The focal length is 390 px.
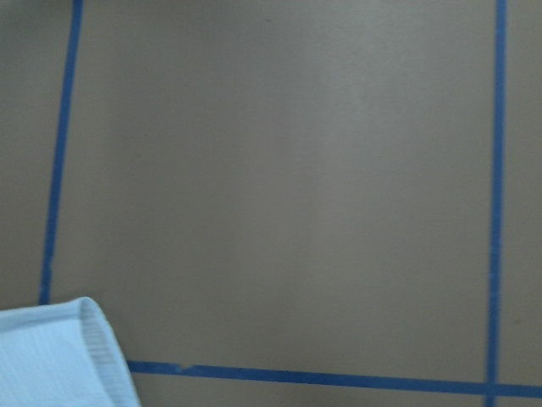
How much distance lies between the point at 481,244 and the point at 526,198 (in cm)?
5.9

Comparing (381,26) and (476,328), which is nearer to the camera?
(476,328)

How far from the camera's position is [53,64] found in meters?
0.365

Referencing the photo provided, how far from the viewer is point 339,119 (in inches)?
14.04

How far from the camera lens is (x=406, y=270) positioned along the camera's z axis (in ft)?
1.098

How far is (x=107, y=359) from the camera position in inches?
13.10

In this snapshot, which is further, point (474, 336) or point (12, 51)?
point (12, 51)

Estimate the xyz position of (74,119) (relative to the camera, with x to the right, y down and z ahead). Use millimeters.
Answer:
(-182, -76, 360)

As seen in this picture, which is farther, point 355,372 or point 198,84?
point 198,84

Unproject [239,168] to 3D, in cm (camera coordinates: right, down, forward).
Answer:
(-3.0, -3.1, 35.3)

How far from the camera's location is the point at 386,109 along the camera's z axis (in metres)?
0.357

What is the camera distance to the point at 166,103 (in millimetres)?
360

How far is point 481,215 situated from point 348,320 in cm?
14.9

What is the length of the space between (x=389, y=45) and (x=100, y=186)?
295 millimetres

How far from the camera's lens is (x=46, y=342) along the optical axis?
0.336m

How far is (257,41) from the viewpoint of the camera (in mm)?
365

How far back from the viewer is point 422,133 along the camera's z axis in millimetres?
354

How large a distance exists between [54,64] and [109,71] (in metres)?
0.053

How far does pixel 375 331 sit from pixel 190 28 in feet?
1.049

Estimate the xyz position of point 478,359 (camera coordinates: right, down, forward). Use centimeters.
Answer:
(17.5, 13.3, 33.1)

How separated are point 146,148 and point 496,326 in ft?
1.127
